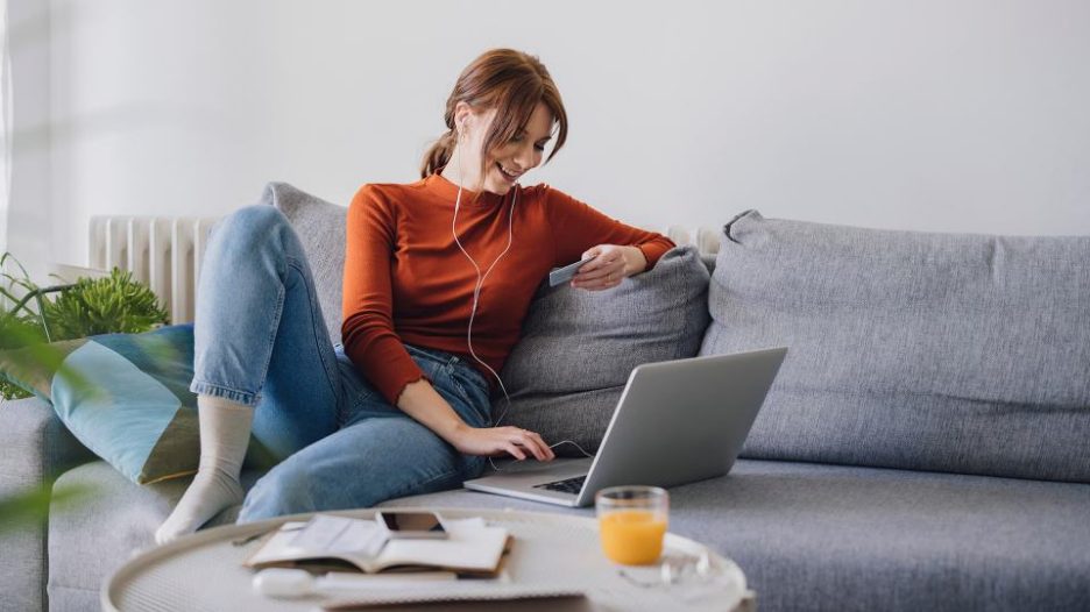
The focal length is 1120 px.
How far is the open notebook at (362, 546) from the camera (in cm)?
105.2
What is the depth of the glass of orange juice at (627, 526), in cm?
105.0
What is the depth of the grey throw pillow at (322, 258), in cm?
218.9
